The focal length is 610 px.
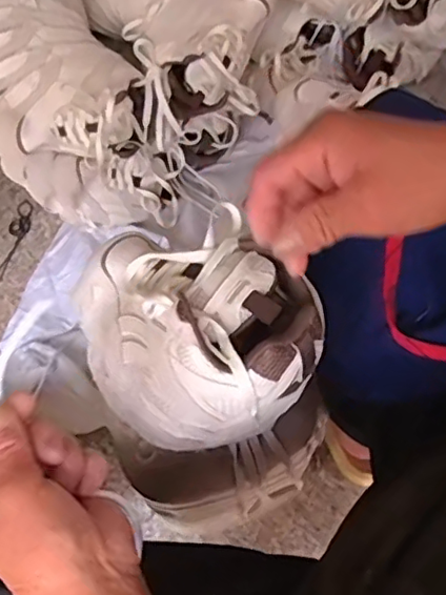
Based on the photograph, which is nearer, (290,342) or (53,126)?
(290,342)

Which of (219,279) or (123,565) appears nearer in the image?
(123,565)

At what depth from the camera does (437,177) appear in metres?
0.287

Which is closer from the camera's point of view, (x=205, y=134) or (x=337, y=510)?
(x=337, y=510)

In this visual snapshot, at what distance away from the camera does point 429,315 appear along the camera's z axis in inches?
17.13

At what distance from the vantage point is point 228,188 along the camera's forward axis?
970 mm

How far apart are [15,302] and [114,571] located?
27.65 inches

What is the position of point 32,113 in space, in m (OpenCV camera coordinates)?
(-0.239, -0.231, 0.772)

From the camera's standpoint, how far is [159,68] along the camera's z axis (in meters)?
0.808

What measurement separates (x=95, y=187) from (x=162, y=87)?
0.170m

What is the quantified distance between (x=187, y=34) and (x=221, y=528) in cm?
65.8

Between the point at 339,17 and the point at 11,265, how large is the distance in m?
0.606

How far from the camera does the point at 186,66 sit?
0.822 metres

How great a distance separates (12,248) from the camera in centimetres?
97.6

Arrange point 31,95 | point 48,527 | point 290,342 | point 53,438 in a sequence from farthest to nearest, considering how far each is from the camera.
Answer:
point 31,95 > point 290,342 > point 53,438 > point 48,527

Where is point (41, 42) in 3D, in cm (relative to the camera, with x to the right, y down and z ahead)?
(-23.2, -32.6, 79.3)

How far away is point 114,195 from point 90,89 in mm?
165

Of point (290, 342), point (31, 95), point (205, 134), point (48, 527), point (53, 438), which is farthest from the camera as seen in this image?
point (205, 134)

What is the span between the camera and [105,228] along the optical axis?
94.1 cm

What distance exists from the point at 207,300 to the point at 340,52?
0.678m

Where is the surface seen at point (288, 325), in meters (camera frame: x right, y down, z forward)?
(0.042, 0.018, 0.393)

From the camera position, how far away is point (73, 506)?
12.00 inches

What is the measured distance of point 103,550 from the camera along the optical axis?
0.300 m
